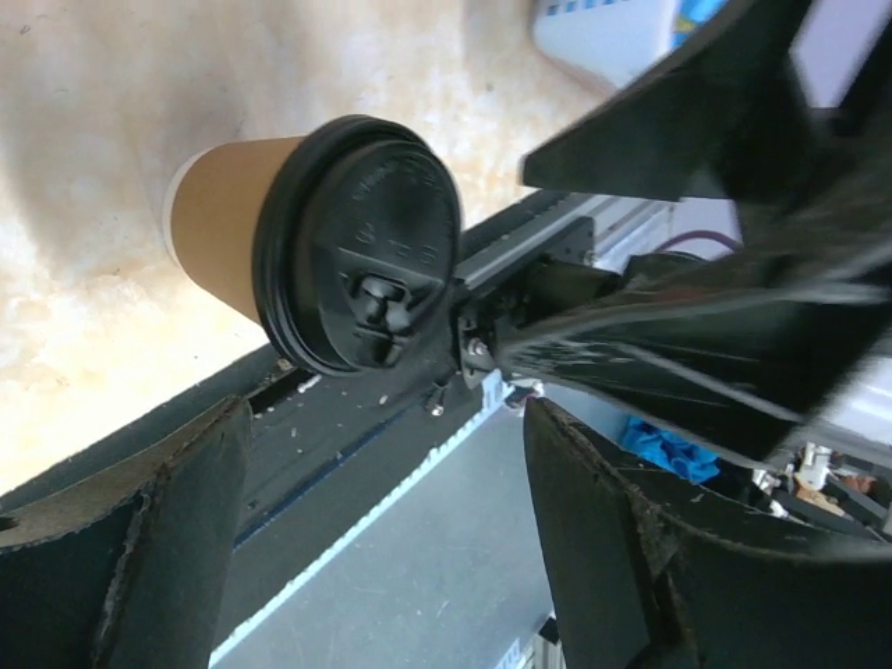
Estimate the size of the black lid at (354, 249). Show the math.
Actual size ≈ 8.2 cm
Opposite edges: (330, 373), (381, 120)
Size in pixels = sqrt((381 - 330)^2 + (373 - 120)^2) = 258 px
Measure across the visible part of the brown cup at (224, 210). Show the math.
Actual size ≈ 5.6 cm
Opposite edges: (206, 290), (241, 142)
Size in pixels = sqrt((241 - 206)^2 + (290 - 142)^2) = 152 px
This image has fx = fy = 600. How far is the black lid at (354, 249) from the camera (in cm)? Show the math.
Depth = focal length * actual size / size in pixels = 600 * 8.2 / 258 = 19.1 cm
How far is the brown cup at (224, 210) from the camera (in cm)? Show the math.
Depth = focal length * actual size / size in pixels = 600 * 5.6 / 152 = 22.1 cm
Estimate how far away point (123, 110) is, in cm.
22.2
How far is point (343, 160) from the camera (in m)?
0.180
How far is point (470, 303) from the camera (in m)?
0.416
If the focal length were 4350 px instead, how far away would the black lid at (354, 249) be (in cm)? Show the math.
Depth = focal length * actual size / size in pixels = 4350 * 8.2 / 258 = 138.3 cm
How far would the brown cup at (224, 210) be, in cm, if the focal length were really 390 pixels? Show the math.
Depth = focal length * actual size / size in pixels = 390 * 5.6 / 152 = 14.4 cm
